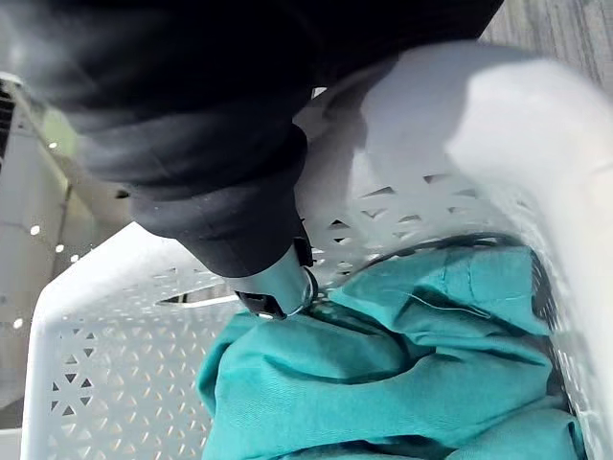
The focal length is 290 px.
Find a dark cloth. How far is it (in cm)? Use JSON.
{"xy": [182, 93], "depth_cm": 4.0}
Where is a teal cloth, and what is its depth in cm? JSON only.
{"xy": [422, 363], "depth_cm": 10.4}
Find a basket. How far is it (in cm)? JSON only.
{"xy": [452, 139], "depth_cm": 6.1}
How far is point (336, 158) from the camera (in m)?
0.070
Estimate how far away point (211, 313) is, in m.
0.235
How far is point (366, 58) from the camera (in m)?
0.060
